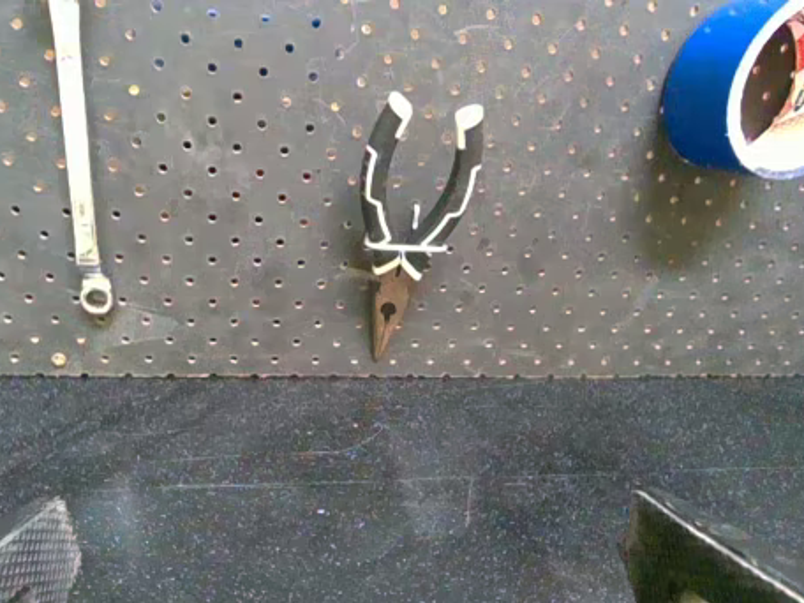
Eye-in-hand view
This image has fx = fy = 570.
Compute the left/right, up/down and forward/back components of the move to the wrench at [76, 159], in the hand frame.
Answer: left 149 mm, up 16 mm, forward 222 mm
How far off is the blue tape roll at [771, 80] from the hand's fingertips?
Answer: roughly 385 mm
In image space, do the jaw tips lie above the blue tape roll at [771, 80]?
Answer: no
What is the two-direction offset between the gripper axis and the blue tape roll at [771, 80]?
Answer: right 234 mm, up 51 mm
